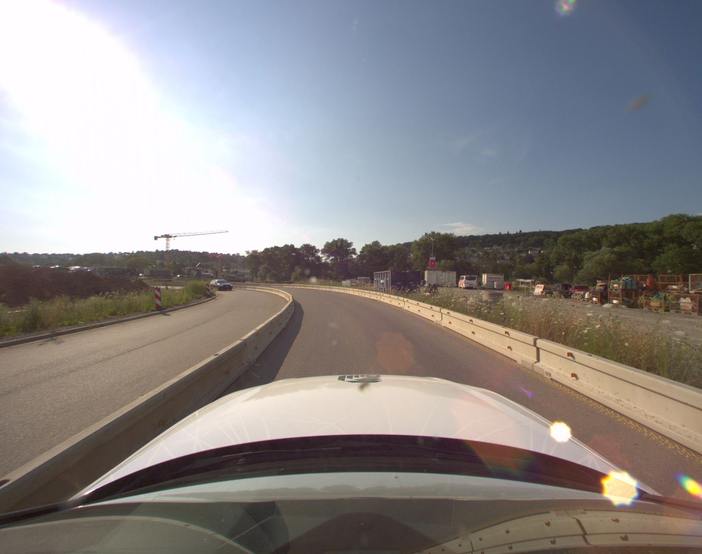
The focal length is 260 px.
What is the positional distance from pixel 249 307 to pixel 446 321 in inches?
433

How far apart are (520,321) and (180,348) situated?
301 inches

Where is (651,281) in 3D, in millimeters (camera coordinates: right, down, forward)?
(17226, 341, 15311)

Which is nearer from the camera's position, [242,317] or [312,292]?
[242,317]

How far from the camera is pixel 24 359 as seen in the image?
5.57 m

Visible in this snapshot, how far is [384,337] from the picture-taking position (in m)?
6.55

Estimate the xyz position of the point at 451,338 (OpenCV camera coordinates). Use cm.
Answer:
(226, 149, 625)

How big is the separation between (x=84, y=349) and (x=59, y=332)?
11.1ft

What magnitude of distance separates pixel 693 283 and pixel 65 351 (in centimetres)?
2497

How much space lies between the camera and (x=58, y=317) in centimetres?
961

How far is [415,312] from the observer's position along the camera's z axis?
10.3 meters

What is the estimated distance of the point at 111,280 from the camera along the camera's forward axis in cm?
2468

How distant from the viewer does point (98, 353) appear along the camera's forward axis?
5.90 m

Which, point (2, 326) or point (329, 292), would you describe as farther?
point (329, 292)

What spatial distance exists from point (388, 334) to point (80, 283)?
27270 millimetres

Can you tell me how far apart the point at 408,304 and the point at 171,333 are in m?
8.77

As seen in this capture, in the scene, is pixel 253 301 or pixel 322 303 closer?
pixel 322 303

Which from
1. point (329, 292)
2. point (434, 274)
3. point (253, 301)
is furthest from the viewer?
point (434, 274)

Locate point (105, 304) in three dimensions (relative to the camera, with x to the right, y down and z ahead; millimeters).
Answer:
(-12659, 1456, 13269)

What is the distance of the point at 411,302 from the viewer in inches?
434

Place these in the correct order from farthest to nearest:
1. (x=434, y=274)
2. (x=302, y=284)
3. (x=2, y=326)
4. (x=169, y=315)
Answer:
(x=434, y=274)
(x=302, y=284)
(x=169, y=315)
(x=2, y=326)

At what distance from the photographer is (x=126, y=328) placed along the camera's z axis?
929 cm

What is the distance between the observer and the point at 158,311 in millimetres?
13625
